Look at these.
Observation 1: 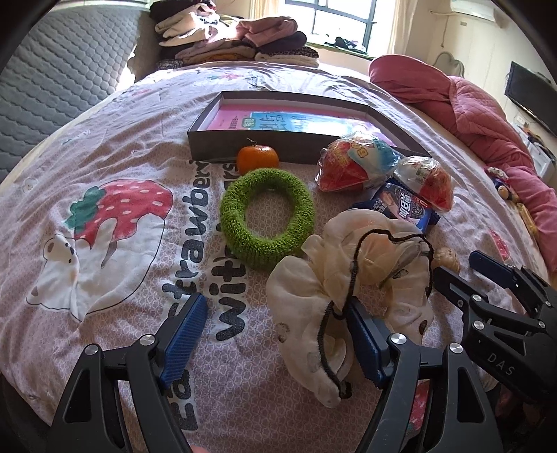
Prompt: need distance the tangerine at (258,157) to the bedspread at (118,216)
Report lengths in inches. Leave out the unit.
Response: 5.2

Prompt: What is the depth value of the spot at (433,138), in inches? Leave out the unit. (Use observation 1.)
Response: 15.1

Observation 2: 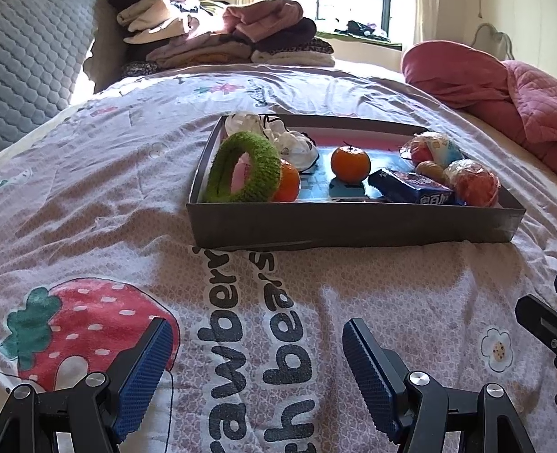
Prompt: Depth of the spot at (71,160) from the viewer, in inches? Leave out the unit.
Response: 11.9

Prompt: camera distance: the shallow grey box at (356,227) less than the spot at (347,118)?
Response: yep

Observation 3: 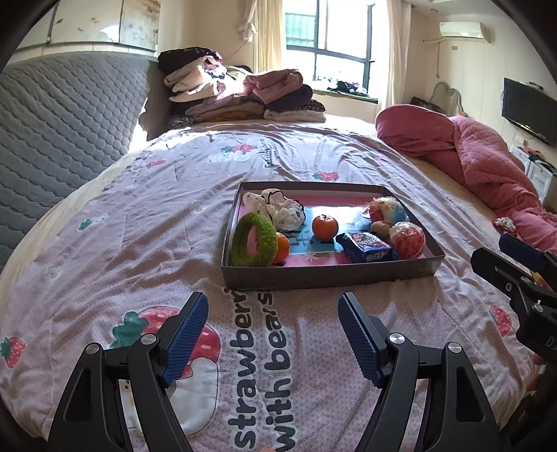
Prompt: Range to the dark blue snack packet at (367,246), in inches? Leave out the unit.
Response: 9.9

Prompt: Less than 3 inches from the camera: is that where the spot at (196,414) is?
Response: nope

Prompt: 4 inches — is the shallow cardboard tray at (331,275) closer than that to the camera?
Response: nope

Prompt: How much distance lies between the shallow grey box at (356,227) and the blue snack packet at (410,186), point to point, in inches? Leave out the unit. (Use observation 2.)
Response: 2.4

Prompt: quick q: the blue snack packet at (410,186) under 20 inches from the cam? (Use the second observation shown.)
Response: yep

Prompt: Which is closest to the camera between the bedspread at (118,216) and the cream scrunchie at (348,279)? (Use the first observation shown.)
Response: cream scrunchie

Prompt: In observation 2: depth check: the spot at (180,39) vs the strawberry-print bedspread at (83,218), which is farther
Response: spot at (180,39)

